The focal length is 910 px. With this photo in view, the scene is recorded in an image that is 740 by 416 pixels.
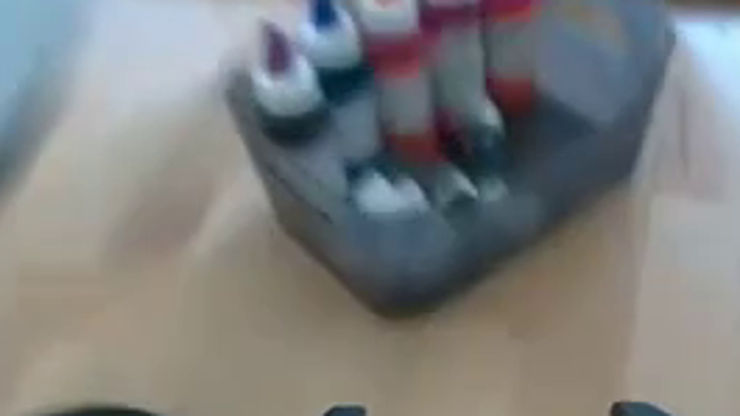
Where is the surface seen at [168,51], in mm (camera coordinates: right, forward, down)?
(-140, 645, -108)

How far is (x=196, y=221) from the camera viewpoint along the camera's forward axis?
515 mm

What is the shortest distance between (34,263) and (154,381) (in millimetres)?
119

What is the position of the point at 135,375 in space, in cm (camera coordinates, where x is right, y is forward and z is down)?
(-11.4, 43.7, 8.2)

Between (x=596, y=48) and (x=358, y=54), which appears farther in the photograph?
(x=596, y=48)

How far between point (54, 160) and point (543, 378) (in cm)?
33.6

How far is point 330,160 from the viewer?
1.399ft

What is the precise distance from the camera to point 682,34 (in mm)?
596

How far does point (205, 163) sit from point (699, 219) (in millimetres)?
285

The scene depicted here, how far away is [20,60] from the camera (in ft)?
0.514

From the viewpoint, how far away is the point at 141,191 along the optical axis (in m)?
0.539

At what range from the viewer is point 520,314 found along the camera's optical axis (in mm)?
439

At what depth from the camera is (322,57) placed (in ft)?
1.395

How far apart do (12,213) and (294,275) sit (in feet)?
0.602

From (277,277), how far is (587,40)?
20.9 cm

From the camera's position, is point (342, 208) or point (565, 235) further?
point (565, 235)

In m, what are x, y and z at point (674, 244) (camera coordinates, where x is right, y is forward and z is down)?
(0.157, 0.463, 0.019)

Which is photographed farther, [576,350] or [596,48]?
[596,48]

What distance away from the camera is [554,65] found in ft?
1.648

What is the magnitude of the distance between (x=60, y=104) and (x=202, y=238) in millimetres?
179

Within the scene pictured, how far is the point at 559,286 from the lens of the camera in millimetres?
450
